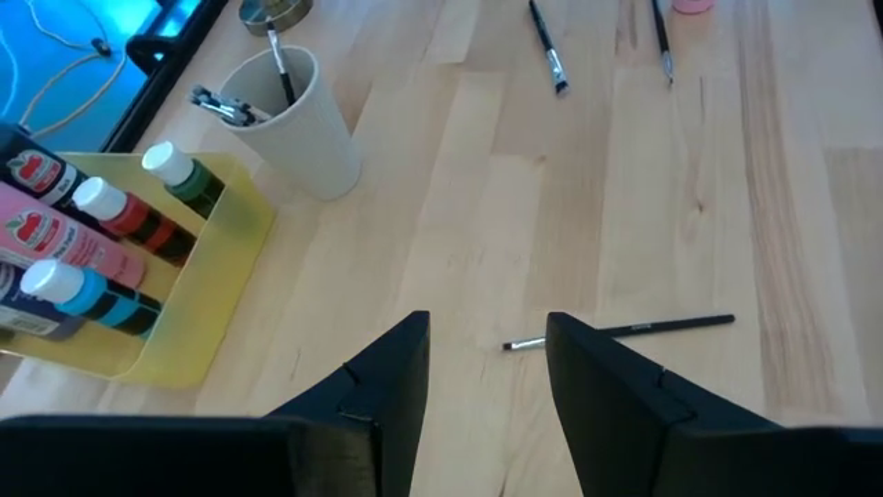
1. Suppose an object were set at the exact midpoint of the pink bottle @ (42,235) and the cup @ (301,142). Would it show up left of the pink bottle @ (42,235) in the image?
No.
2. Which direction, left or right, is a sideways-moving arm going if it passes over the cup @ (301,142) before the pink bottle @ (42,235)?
Left.
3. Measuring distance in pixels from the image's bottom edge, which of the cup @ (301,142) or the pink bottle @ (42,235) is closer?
The pink bottle.
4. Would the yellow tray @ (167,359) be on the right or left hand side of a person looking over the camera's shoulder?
Left.
